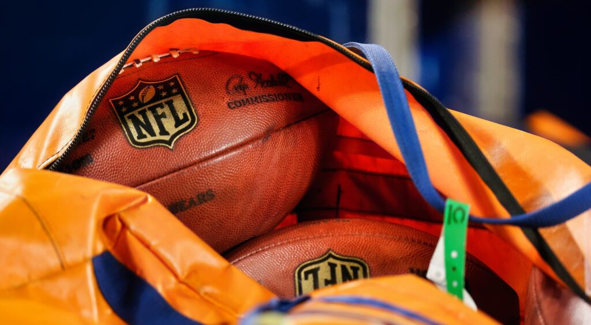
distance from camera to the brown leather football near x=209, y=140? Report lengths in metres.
about 0.654 m

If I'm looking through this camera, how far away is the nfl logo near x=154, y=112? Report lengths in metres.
about 0.646 m

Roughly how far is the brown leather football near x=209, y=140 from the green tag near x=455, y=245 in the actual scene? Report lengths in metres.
about 0.226 m

